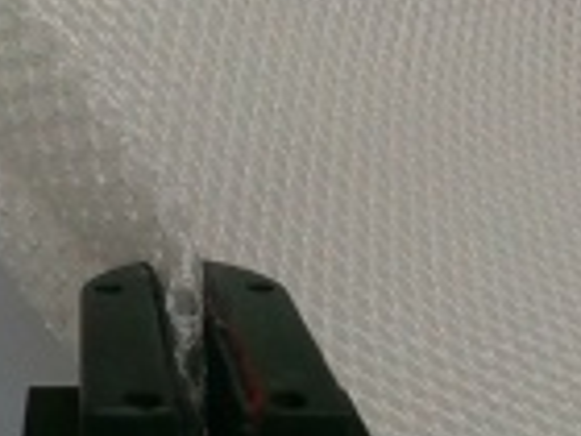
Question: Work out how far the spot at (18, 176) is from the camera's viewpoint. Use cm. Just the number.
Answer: 12.9

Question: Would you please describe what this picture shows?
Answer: A black two-fingered gripper is at the edge of a pale, textured, mesh-like material, with a fold of it between the fingers.

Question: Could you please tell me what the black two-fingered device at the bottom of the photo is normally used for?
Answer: Gripping and holding objects

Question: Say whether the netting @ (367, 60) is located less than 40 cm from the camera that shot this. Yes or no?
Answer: yes

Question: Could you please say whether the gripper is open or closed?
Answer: The gripper is nearly closed, with a fold of the pale material between its fingers.

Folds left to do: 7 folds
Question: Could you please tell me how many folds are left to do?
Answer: There are 7 folds left to do.

